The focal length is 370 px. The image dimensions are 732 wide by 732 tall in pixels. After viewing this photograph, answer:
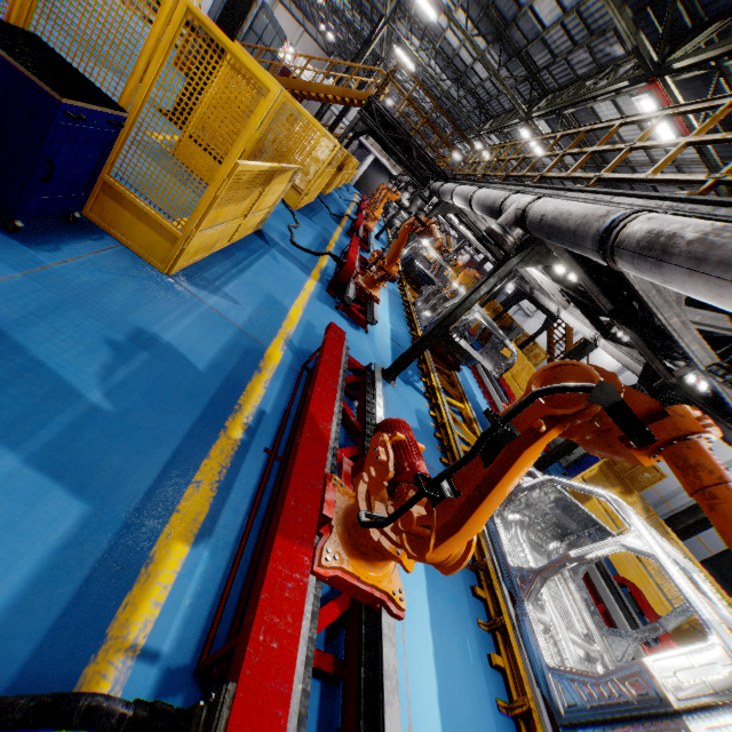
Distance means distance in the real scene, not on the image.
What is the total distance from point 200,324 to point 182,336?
1.27 feet

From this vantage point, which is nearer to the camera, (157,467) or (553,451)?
(157,467)

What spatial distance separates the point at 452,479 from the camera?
206cm

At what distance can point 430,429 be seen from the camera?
6.57m

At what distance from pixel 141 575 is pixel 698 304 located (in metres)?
6.84

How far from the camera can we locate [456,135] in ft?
98.6

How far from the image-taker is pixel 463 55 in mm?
18141

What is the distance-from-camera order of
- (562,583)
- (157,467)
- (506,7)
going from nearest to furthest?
1. (157,467)
2. (562,583)
3. (506,7)

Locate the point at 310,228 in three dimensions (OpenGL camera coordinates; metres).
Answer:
(-1.67, 4.16, -11.05)

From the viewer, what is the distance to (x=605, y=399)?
150 cm

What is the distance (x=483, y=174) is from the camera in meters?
10.5

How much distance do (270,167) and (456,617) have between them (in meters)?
5.67

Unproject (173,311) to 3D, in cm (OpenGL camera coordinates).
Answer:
(-200, 56, -380)

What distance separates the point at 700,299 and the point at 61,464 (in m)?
4.17

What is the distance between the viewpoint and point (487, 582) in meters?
4.27

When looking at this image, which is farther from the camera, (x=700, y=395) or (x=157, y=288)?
(x=700, y=395)

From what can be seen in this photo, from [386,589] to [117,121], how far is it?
4398 mm

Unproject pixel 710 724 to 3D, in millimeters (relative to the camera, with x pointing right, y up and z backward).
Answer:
(2125, -2210, -2256)

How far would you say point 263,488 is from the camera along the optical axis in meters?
3.00

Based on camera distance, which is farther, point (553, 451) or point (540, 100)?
point (540, 100)

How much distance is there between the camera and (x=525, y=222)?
16.4ft

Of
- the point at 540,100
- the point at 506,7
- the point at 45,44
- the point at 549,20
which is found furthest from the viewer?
the point at 540,100

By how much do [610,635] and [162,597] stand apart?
4951 millimetres
